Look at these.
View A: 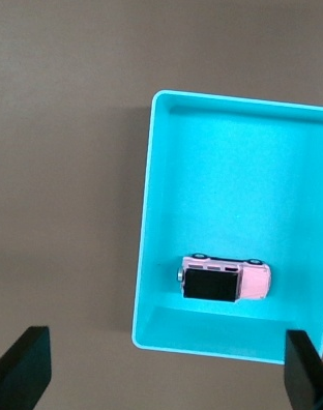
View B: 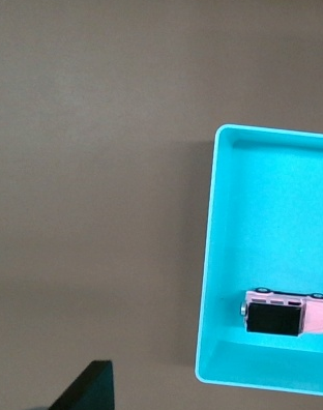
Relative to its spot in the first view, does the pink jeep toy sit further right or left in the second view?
right

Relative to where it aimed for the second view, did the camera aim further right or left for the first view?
right

